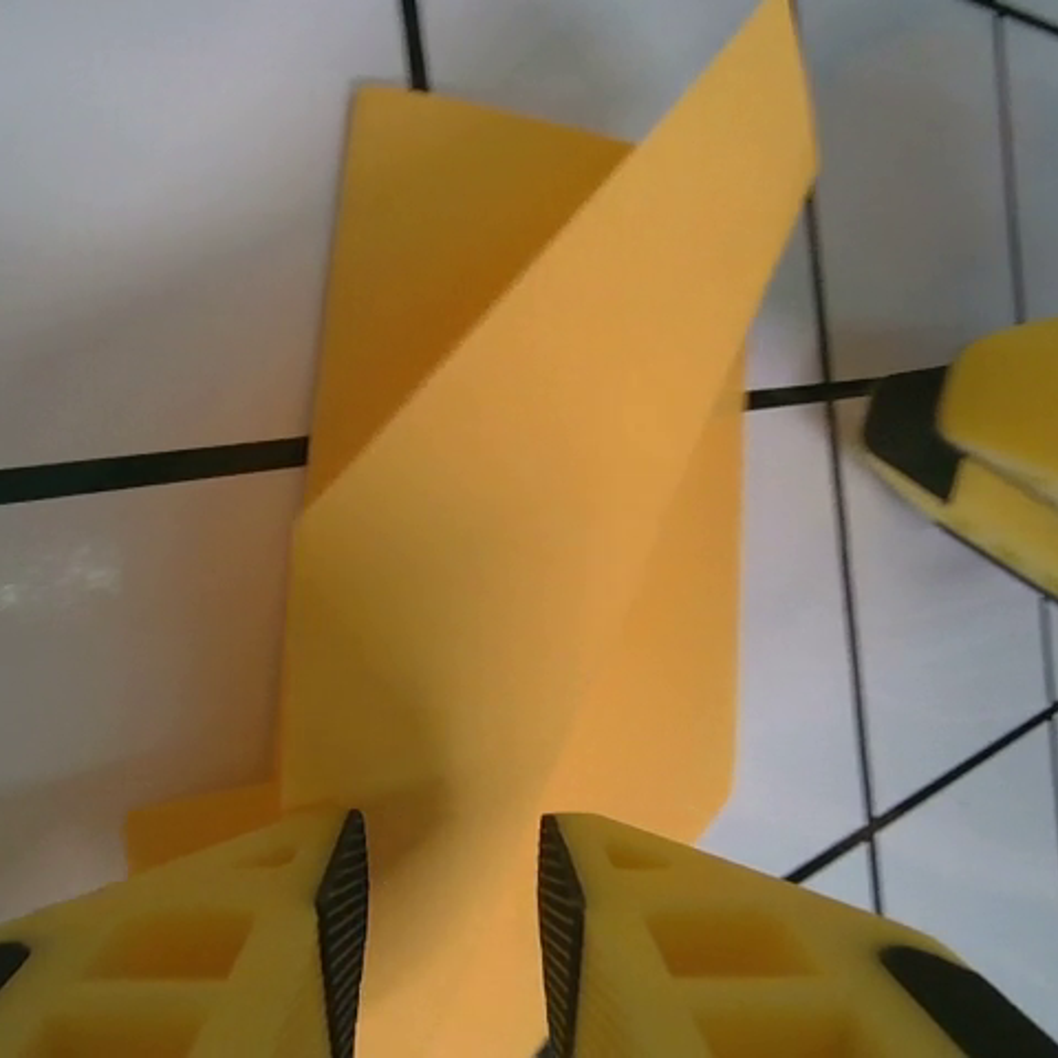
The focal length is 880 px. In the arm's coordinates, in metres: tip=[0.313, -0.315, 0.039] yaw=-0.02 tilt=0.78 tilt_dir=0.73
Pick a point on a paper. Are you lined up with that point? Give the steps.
Paper: pixel (534, 554)
Spot straight below the gripper: (377, 817)
Gap right in the image ≈ 0.019 m
Gap up in the image ≈ 0.032 m
Image right, in the arm's axes = (cos(yaw), sin(yaw)) = (cos(-0.02), sin(-0.02)) = (1.000, -0.020)
Image up, in the arm's axes = (-sin(yaw), cos(yaw)) = (0.020, 1.000)
Move = gap right × image right + gap up × image up = 0.019 × (1.000, -0.020) + 0.032 × (0.020, 1.000) = (0.020, 0.032) m
Goal = tip + move = (0.313, -0.315) + (0.020, 0.032) = (0.333, -0.283) m
Length of the move = √(0.020² + 0.032²) = 0.038 m
Lined up (within 0.02 m)? 0.038 ≥ 0.02, so no
